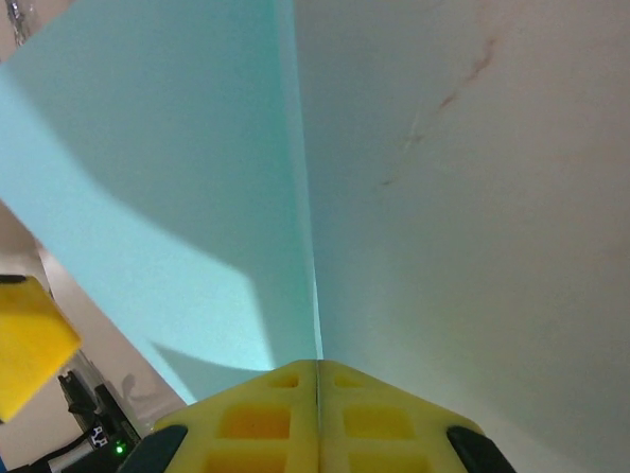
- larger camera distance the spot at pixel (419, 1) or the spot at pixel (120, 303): the spot at pixel (120, 303)
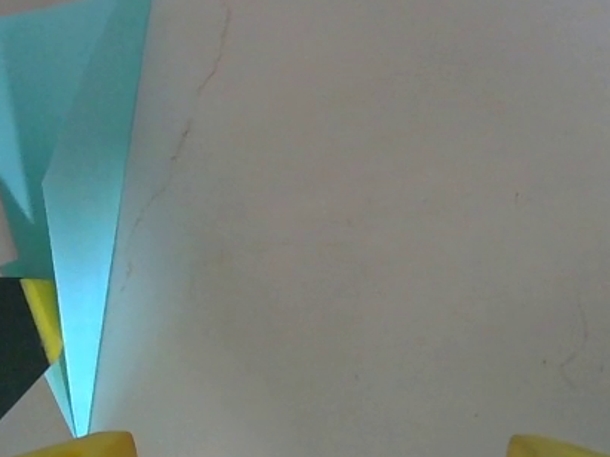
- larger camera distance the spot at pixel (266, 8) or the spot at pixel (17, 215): the spot at pixel (17, 215)
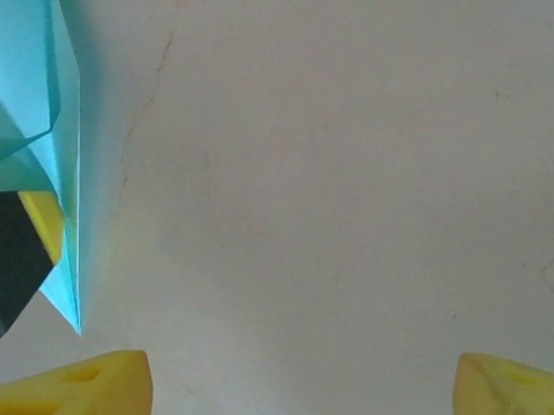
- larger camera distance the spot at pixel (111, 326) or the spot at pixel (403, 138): the spot at pixel (111, 326)
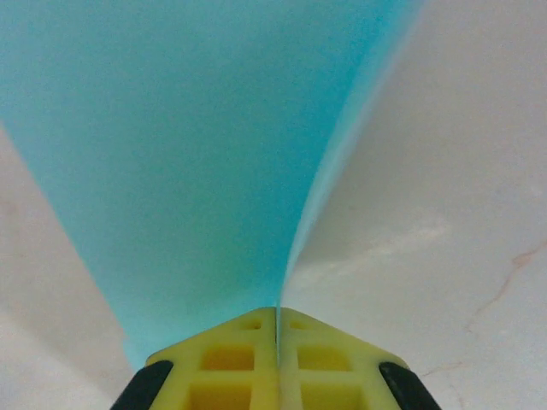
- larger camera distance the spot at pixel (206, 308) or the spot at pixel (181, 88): the spot at pixel (206, 308)
